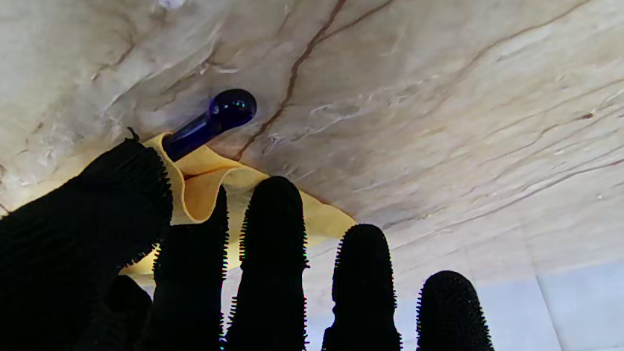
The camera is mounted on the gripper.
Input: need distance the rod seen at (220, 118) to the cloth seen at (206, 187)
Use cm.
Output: 3.0 centimetres
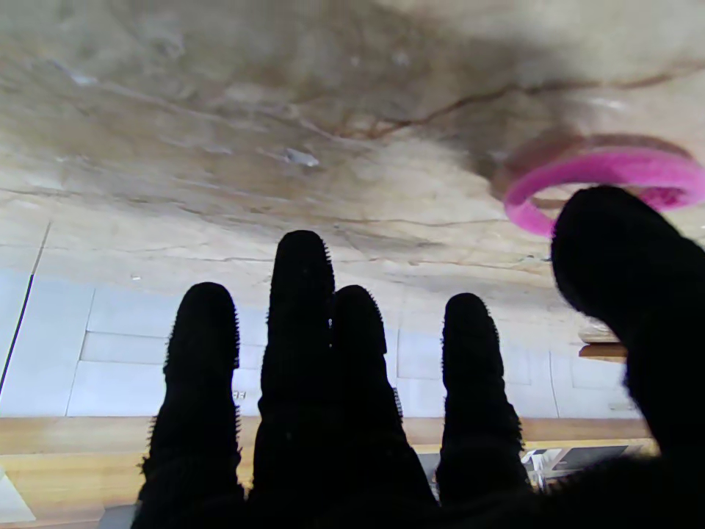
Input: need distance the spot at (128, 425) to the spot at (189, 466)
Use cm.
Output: 36.5 centimetres
